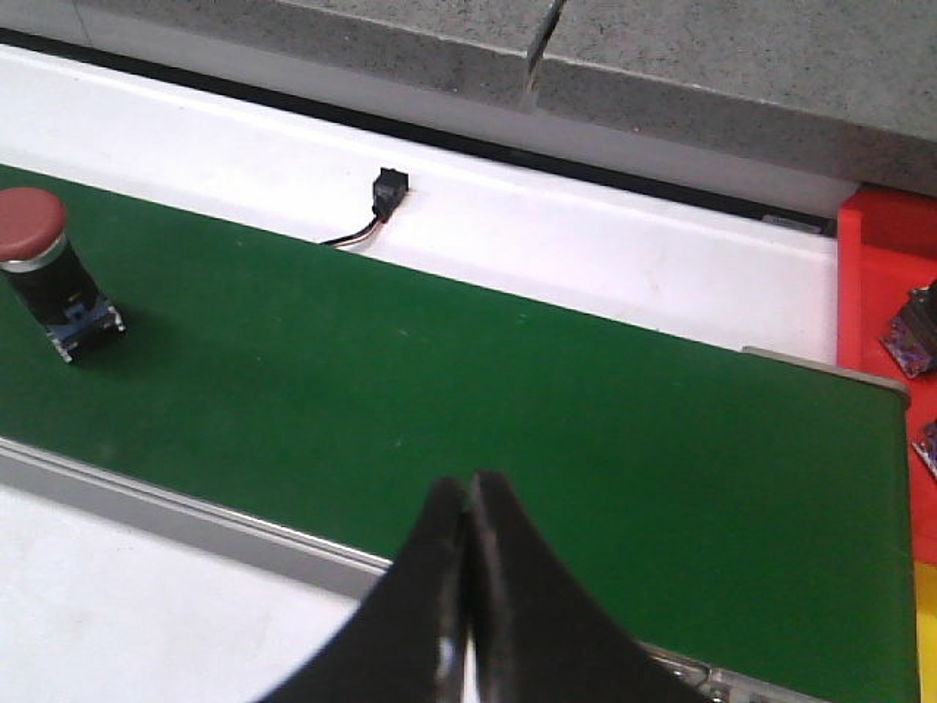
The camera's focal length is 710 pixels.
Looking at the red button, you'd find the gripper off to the right in this shot.
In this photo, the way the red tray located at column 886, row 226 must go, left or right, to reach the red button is left.
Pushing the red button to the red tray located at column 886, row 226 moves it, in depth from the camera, farther
